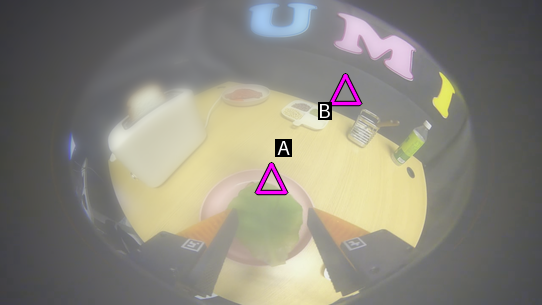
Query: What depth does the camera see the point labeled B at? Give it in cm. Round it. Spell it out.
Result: Forty-five centimetres.
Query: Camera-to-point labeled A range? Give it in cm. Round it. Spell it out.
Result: Twenty-seven centimetres.
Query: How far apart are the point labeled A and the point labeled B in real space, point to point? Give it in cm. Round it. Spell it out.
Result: Fifty-one centimetres.
